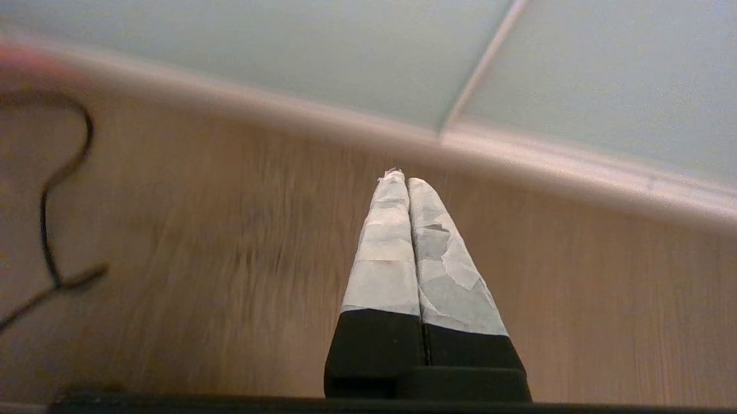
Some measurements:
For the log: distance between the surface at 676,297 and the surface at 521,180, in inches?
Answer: 16in
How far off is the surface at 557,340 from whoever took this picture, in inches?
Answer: 28in
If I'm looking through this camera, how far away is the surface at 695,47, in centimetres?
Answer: 44cm
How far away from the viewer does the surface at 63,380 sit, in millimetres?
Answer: 600mm
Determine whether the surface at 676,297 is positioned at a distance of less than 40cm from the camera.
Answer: No
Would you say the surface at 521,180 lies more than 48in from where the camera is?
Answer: No
